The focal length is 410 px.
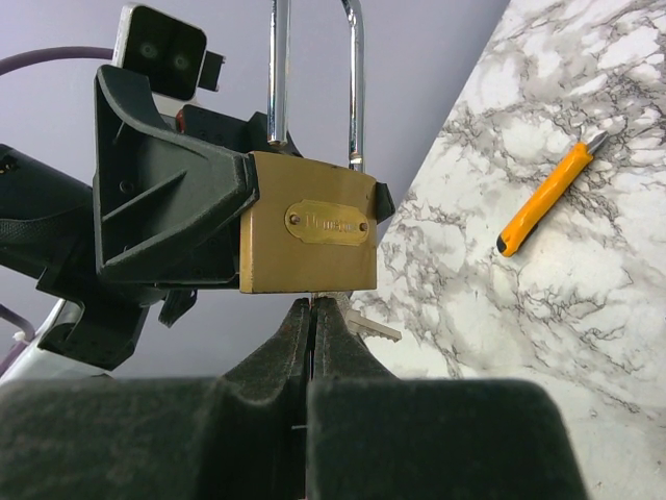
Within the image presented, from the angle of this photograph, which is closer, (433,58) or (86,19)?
(86,19)

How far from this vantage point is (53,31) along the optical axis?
52.8 centimetres

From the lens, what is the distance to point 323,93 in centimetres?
64.4

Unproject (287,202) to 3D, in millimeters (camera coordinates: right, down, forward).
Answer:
(-15, -16, 130)

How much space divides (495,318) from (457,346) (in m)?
0.058

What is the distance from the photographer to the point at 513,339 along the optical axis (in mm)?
394

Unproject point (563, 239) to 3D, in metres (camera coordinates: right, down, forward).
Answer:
(0.216, -0.013, 0.384)

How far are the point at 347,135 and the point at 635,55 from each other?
39.4 cm

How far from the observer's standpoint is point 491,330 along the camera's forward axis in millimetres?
421

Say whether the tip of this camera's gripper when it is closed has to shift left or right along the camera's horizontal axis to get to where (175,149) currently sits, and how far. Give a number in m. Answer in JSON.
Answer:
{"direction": "left", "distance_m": 0.054}

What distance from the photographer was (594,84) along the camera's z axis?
1.367 feet

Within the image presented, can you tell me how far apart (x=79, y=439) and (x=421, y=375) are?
493 mm

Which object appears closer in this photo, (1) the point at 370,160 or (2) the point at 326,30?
(2) the point at 326,30

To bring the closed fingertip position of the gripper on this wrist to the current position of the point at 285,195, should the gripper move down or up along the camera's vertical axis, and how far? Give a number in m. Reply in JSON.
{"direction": "up", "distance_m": 0.038}

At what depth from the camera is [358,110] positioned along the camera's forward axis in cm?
16.5

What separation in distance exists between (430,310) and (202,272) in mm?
382

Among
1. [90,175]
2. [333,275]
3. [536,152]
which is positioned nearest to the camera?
[333,275]

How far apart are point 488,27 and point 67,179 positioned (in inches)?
26.93

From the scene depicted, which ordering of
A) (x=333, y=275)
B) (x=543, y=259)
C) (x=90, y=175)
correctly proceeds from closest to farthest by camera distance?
(x=333, y=275), (x=543, y=259), (x=90, y=175)

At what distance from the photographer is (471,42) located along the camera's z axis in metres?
0.675

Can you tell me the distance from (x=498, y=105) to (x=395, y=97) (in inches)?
7.31

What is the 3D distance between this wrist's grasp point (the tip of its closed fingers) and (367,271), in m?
0.022

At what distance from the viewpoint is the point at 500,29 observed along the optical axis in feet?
2.005

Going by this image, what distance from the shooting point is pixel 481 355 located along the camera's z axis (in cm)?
42.2

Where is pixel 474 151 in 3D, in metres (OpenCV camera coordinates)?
(0.190, -0.139, 0.559)

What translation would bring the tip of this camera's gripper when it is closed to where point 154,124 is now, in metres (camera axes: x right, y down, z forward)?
(-0.066, -0.070, 0.012)

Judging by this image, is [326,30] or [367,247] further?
[326,30]
